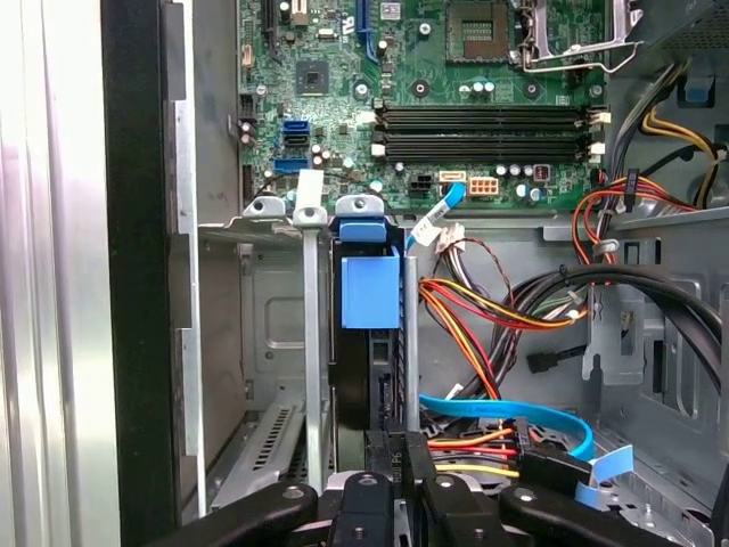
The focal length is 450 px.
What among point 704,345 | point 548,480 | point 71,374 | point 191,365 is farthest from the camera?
point 71,374

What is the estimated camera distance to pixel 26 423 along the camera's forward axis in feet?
1.052

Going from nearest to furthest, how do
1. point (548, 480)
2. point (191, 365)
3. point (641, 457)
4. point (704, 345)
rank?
point (548, 480), point (191, 365), point (704, 345), point (641, 457)

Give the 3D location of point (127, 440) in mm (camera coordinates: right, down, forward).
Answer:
(-78, 53, 147)

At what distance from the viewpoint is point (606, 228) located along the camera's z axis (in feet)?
0.953

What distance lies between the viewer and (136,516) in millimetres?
149

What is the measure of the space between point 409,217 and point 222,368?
15.6 cm

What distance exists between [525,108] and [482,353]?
16.6cm

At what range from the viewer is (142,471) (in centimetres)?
14.8

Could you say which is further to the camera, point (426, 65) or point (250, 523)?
point (426, 65)

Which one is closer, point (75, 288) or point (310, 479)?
point (310, 479)

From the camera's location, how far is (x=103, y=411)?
322 millimetres

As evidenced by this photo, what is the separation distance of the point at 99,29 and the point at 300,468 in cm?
19.5

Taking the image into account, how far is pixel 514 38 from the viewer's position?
29.8 cm

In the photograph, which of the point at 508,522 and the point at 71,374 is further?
the point at 71,374

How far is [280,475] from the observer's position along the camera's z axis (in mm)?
209

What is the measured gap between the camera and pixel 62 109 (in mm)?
311

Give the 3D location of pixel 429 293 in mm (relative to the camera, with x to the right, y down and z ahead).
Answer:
(39, 8, 269)

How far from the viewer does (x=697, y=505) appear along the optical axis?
0.682 feet

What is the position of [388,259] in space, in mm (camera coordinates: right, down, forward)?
(9, -7, 164)

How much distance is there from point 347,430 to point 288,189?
17.9cm

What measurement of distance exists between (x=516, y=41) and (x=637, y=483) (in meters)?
0.273

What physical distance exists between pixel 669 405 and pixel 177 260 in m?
0.262
